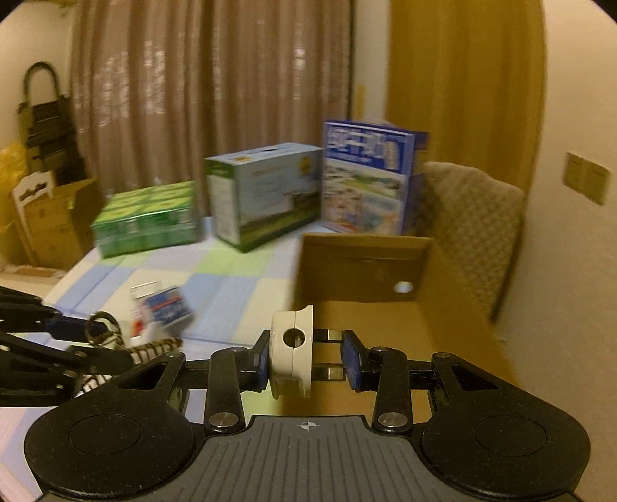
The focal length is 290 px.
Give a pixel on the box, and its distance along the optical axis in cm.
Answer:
(363, 266), 46.3 cm

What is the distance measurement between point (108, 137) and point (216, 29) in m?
0.956

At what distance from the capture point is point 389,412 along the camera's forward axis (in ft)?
0.199

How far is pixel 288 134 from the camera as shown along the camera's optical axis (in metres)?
1.413

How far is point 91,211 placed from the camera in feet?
3.564

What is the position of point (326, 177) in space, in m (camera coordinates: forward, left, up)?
(0.689, -0.045, 0.222)

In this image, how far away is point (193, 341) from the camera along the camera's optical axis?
1.360ft

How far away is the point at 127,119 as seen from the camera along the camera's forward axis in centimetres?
134.4

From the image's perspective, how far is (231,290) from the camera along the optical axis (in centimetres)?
52.8

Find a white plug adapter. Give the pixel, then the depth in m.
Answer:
(291,355), 0.114 m

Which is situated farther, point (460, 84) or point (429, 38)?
point (460, 84)

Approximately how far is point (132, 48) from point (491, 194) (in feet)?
6.426

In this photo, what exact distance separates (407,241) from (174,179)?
1598mm

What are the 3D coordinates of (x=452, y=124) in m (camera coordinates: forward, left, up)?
(0.624, -0.377, 0.373)

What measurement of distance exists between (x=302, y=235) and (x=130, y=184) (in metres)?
1.698

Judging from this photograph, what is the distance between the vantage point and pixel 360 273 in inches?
18.49

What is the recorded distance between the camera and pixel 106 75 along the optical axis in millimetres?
1172

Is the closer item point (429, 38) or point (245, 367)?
point (245, 367)

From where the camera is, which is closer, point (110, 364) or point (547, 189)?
point (110, 364)
